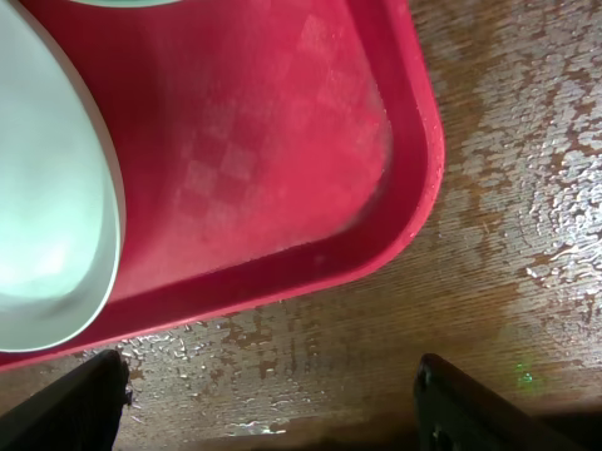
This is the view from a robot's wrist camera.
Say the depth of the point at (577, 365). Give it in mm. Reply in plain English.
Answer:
The camera is separated from the point at (577, 365) by 183mm.
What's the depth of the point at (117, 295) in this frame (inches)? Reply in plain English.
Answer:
From the lens, the point at (117, 295) is about 7.7in away.
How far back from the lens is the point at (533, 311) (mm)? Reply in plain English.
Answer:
The camera is separated from the point at (533, 311) by 174mm.
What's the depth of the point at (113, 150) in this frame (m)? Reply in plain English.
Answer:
The distance from the camera to the point at (113, 150) is 0.156m.
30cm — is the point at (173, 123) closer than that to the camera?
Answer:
Yes
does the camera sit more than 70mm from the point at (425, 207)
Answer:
Yes
